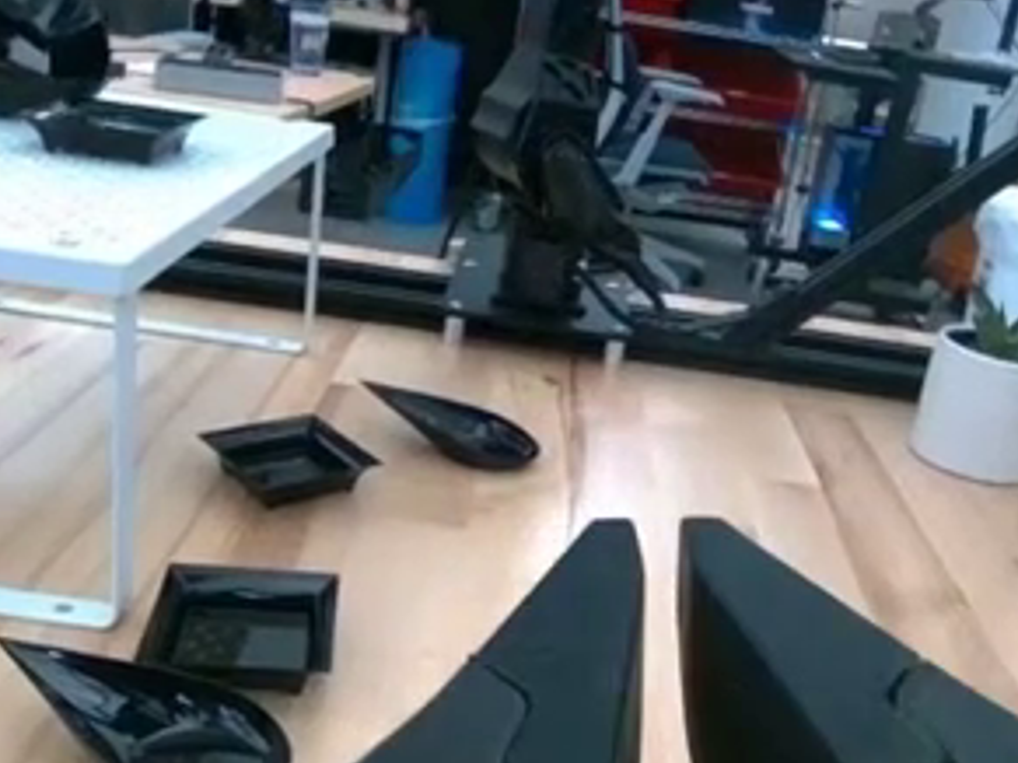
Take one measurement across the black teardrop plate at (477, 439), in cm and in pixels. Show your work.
Real span ≈ 8.2 cm
Edge pixels: (390, 409), (536, 458)
Span in pixels = √((536 - 390)² + (458 - 409)²) = 154 px
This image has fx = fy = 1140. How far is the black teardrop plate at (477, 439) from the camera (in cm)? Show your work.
Distance = focal length · real span / span in pixels = 1140 · 8.2 / 154 = 60.7 cm
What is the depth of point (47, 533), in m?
0.45
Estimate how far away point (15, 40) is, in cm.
53.7
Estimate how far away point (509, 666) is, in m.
0.07
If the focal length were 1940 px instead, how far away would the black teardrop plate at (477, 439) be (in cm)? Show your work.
Distance = focal length · real span / span in pixels = 1940 · 8.2 / 154 = 103.3 cm
